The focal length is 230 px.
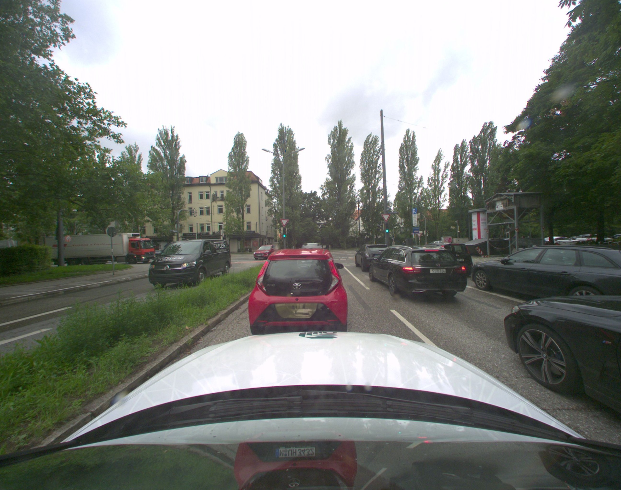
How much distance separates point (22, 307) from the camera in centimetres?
714

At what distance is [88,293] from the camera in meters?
9.01

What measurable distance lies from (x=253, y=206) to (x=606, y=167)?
188ft

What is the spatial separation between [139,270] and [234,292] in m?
15.5

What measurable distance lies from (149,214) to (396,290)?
17477 mm

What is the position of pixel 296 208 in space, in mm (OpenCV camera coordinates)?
(-4132, -7795, 52071)

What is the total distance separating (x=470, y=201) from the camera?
190 feet

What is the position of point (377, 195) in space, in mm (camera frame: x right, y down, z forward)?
(16271, -12331, 60524)

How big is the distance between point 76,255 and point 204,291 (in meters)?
32.4

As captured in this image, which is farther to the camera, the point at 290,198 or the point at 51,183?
the point at 290,198

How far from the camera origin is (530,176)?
1434 cm

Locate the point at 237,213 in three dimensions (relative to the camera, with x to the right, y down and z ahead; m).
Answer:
(-17.73, -6.94, 53.26)

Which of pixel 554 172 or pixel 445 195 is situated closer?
pixel 554 172

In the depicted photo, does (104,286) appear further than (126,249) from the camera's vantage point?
No

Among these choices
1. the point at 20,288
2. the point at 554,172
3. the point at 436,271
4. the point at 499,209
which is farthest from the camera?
the point at 499,209

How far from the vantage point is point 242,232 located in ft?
172

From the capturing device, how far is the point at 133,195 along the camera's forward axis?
1386 cm

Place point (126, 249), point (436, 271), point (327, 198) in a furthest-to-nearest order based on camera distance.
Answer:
1. point (327, 198)
2. point (126, 249)
3. point (436, 271)

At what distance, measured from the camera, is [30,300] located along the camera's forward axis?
811 cm

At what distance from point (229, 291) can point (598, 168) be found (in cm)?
1755

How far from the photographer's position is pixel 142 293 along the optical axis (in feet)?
28.1

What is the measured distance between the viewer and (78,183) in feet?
41.2

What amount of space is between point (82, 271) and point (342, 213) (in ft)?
145
